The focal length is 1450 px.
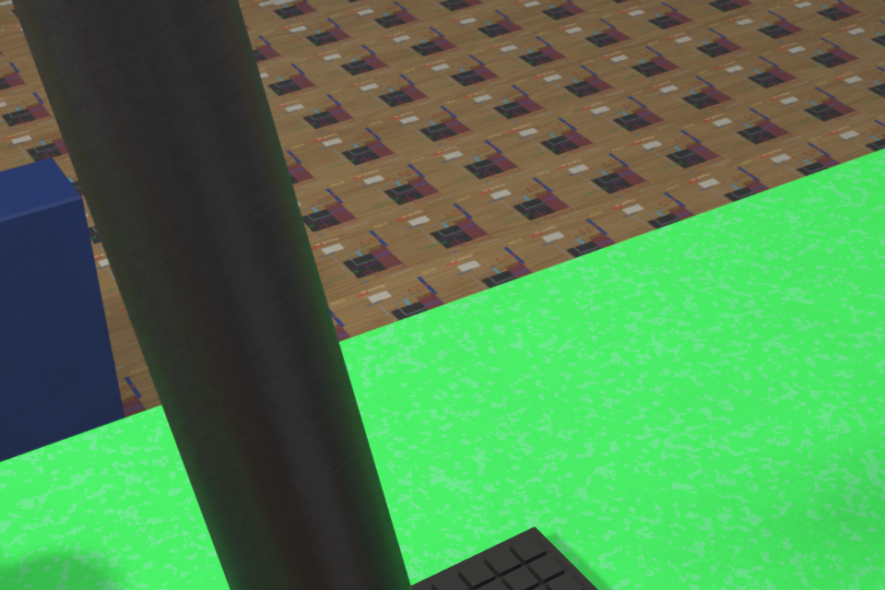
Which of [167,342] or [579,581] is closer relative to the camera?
[167,342]

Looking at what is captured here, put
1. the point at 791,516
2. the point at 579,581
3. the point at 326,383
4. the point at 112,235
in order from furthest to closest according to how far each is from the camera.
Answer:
1. the point at 791,516
2. the point at 579,581
3. the point at 326,383
4. the point at 112,235

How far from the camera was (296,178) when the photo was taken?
276.3 cm

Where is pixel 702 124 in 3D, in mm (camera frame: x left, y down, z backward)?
(-522, -341, -2900)

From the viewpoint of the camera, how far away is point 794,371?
1057 mm

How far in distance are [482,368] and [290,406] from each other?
2.125ft

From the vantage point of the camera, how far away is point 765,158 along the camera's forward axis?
2.78 m

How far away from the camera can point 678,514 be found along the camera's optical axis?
93.7 cm

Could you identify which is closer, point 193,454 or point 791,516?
point 193,454

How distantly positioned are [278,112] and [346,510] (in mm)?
2597

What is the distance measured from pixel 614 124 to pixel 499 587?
2131 mm

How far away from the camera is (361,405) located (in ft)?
3.40

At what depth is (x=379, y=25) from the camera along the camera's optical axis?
10.930ft

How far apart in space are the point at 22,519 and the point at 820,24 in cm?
270.0

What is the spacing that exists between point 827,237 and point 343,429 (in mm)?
843

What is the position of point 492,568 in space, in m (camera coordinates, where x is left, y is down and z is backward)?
(-0.031, 0.167, -0.881)

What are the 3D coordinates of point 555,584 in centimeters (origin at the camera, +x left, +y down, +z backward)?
(-6.8, 17.3, -86.7)

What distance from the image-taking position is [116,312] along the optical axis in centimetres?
241.0

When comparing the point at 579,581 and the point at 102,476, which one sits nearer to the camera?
the point at 579,581

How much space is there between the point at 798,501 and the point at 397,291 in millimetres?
1535

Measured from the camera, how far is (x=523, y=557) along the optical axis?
0.89m

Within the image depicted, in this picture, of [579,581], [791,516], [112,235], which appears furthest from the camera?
[791,516]

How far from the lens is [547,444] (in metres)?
1.00
